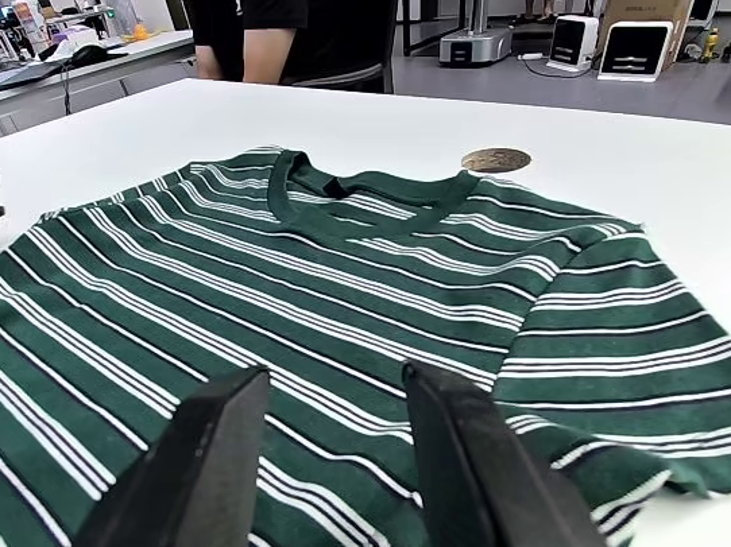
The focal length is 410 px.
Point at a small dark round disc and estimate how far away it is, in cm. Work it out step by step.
Location: (496, 158)
Edges: (461, 161), (530, 161)
Apparent size = 530 - 461 = 69 px
Physical size ≈ 4.9 cm
Depth = focal length × physical size / apparent size = 410 × 4.9 / 69 = 29.1 cm
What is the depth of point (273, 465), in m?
0.151
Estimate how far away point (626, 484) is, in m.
0.116
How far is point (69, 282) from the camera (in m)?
0.272
